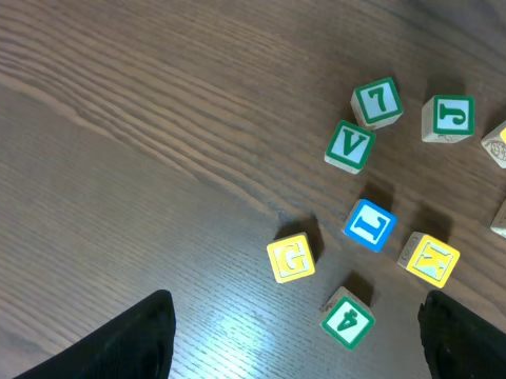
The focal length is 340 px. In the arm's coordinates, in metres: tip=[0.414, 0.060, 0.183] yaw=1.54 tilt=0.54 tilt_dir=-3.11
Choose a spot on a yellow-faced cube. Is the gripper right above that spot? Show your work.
Yellow-faced cube: at (290, 257)
Where the gripper would land: (300, 253)
Gap right in the picture ~ -0.008 m
Gap up in the picture ~ -0.002 m
Picture right, in the arm's axes = (cos(yaw), sin(yaw)) = (cos(1.54), sin(1.54)) = (0.031, 1.000)
Picture up, in the arm's axes = (-sin(yaw), cos(yaw)) = (-1.000, 0.031)
Move = gap right * picture right + gap up * picture up = -0.008 * (0.031, 1.000) + (-0.002) * (-1.000, 0.031) = (0.002, -0.008) m
New position = tip + move = (0.414, 0.060) + (0.002, -0.008) = (0.416, 0.052) m
Length of the move = sqrt(0.002**2 + (-0.008)**2) = 0.008 m
Lined up (within 0.02 m)? 0.008 < 0.02, so yes
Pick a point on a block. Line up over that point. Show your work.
Block: at (429, 258)
Where the gripper would land: (300, 253)
Gap right in the picture ~ 0.094 m
Gap up in the picture ~ -0.001 m
Picture right, in the arm's axes = (cos(yaw), sin(yaw)) = (cos(1.54), sin(1.54)) = (0.031, 1.000)
Picture up, in the arm's axes = (-sin(yaw), cos(yaw)) = (-1.000, 0.031)
Move = gap right * picture right + gap up * picture up = 0.094 * (0.031, 1.000) + (-0.001) * (-1.000, 0.031) = (0.004, 0.094) m
New position = tip + move = (0.414, 0.060) + (0.004, 0.094) = (0.418, 0.154) m
Length of the move = sqrt(0.004**2 + 0.094**2) = 0.094 m
Already lined up (within 0.02 m)? 0.094 >= 0.02, so no
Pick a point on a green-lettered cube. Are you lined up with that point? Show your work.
Green-lettered cube: at (447, 114)
Where the gripper would land: (300, 253)
Gap right in the picture ~ 0.109 m
Gap up in the picture ~ 0.105 m
Picture right, in the arm's axes = (cos(yaw), sin(yaw)) = (cos(1.54), sin(1.54)) = (0.031, 1.000)
Picture up, in the arm's axes = (-sin(yaw), cos(yaw)) = (-1.000, 0.031)
Move = gap right * picture right + gap up * picture up = 0.109 * (0.031, 1.000) + 0.105 * (-1.000, 0.031) = (-0.102, 0.112) m
New position = tip + move = (0.414, 0.060) + (-0.102, 0.112) = (0.312, 0.172) m
Length of the move = sqrt((-0.102)**2 + 0.112**2) = 0.151 m
Lined up (within 0.02 m)? 0.151 >= 0.02, so no
